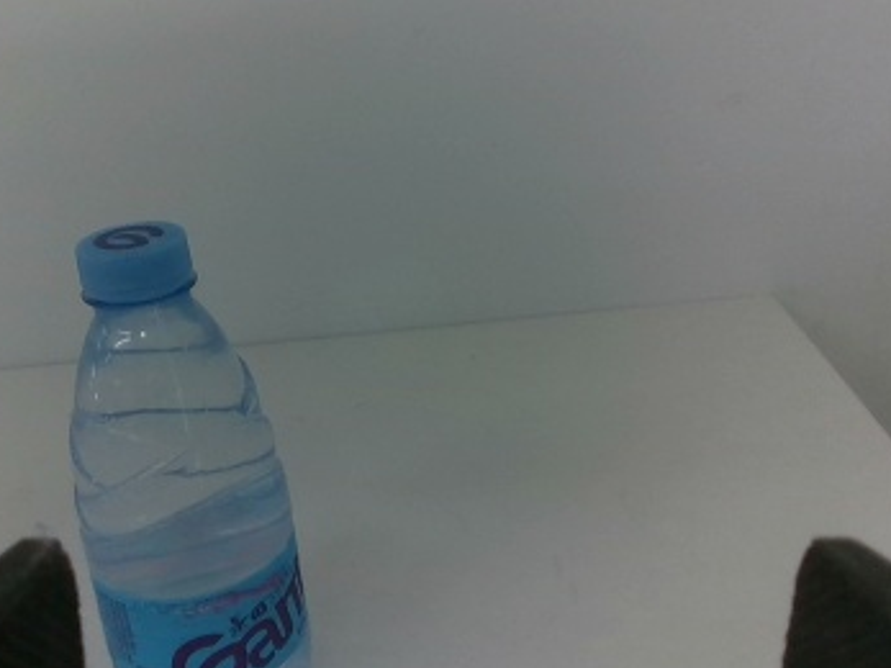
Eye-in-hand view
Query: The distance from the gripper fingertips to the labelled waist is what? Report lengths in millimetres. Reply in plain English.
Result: Something like 241 millimetres.
